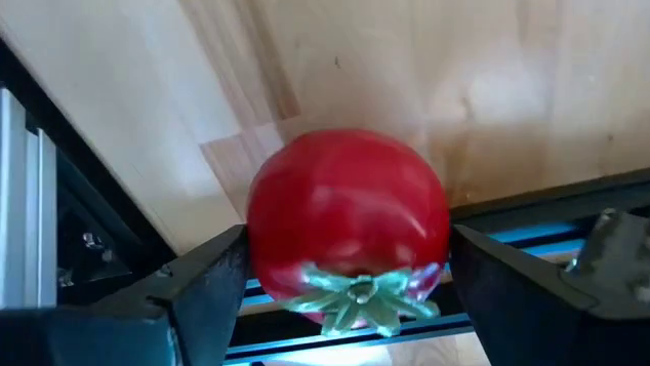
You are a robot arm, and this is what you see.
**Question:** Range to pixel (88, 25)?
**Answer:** About 0.118 m.

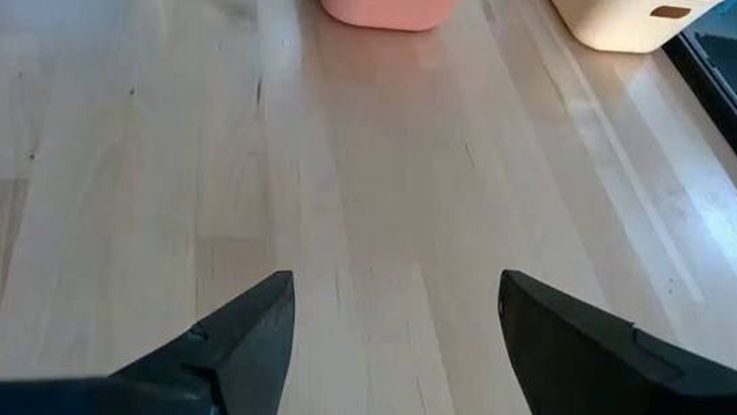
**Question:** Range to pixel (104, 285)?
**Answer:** About 0.231 m.

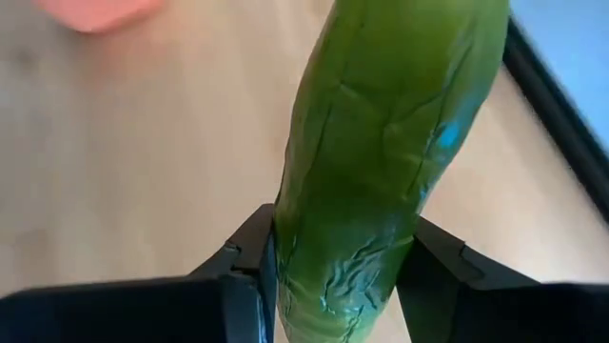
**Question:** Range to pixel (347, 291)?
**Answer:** About 0.085 m.

